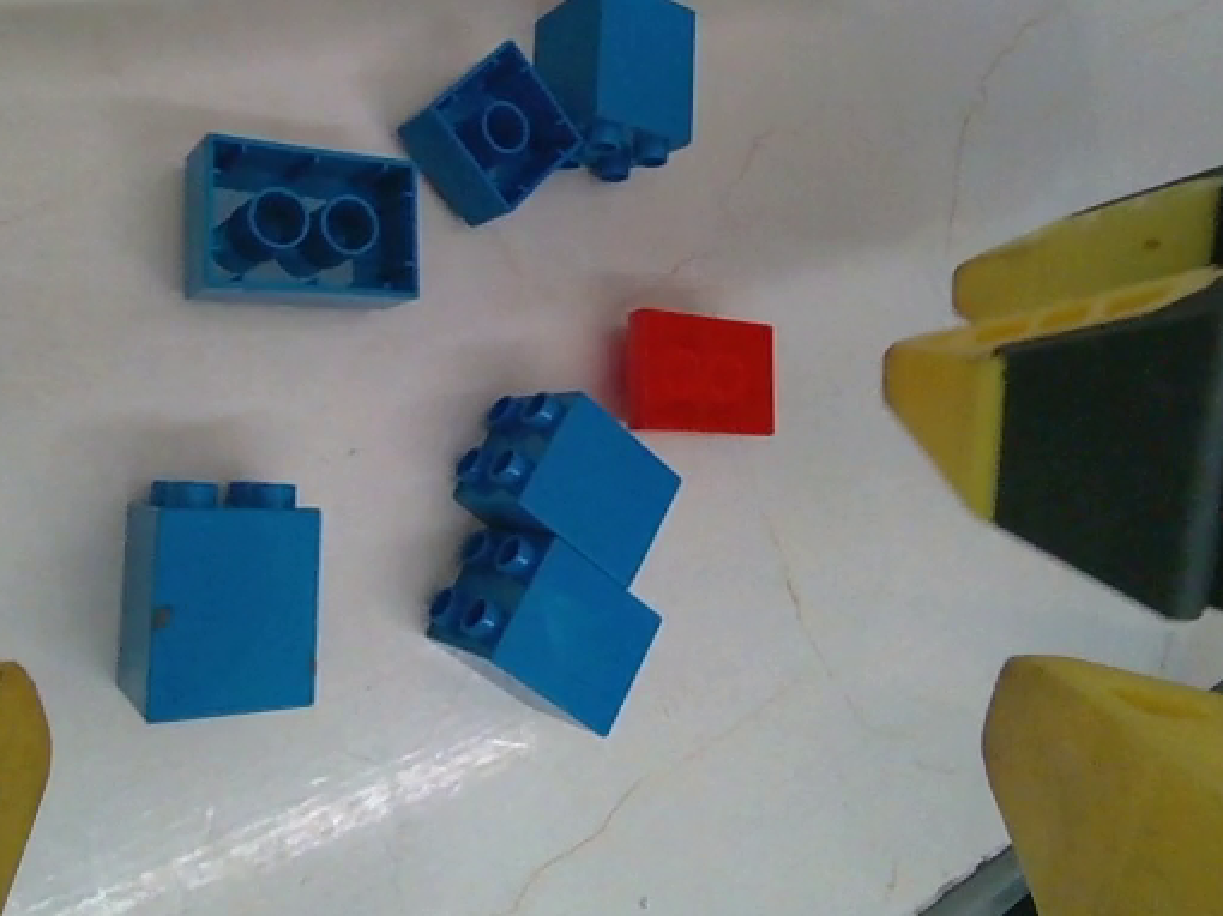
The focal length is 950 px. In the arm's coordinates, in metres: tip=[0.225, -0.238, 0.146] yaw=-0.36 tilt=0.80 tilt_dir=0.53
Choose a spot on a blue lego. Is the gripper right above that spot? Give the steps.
Blue lego: at (291, 226)
Spot straight below the gripper: (224, 611)
Error right in the image ≈ 0.015 m
Error up in the image ≈ 0.079 m
Image right, in the arm's axes = (cos(yaw), sin(yaw)) = (cos(-0.36), sin(-0.36)) = (0.936, -0.352)
Image up, in the arm's axes = (-sin(yaw), cos(yaw)) = (0.352, 0.936)
Move = error right × image right + error up × image up = 0.015 × (0.936, -0.352) + 0.079 × (0.352, 0.936) = (0.042, 0.069) m
Target = tip + move = (0.225, -0.238) + (0.042, 0.069) = (0.267, -0.169) m
Length of the move = √(0.042² + 0.069²) = 0.081 m
Lined up (within 0.02 m)? 0.081 ≥ 0.02, so no
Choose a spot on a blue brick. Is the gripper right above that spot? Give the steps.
Blue brick: at (562, 468)
Spot straight below the gripper: (224, 611)
Error right in the image ≈ 0.077 m
Error up in the image ≈ 0.027 m
Image right, in the arm's axes = (cos(yaw), sin(yaw)) = (cos(-0.36), sin(-0.36)) = (0.936, -0.352)
Image up, in the arm's axes = (-sin(yaw), cos(yaw)) = (0.352, 0.936)
Move = error right × image right + error up × image up = 0.077 × (0.936, -0.352) + 0.027 × (0.352, 0.936) = (0.082, -0.002) m
Target = tip + move = (0.225, -0.238) + (0.082, -0.002) = (0.307, -0.240) m
Length of the move = √(0.082² + (-0.002)²) = 0.082 m
Lined up (within 0.02 m)? 0.082 ≥ 0.02, so no
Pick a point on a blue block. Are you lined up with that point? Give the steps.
Blue block: at (488, 142)
Spot straight below the gripper: (224, 611)
Error right in the image ≈ 0.062 m
Error up in the image ≈ 0.106 m
Image right, in the arm's axes = (cos(yaw), sin(yaw)) = (cos(-0.36), sin(-0.36)) = (0.936, -0.352)
Image up, in the arm's axes = (-sin(yaw), cos(yaw)) = (0.352, 0.936)
Move = error right × image right + error up × image up = 0.062 × (0.936, -0.352) + 0.106 × (0.352, 0.936) = (0.095, 0.077) m
Target = tip + move = (0.225, -0.238) + (0.095, 0.077) = (0.320, -0.161) m
Length of the move = √(0.095² + 0.077²) = 0.122 m
Lined up (within 0.02 m)? 0.122 ≥ 0.02, so no
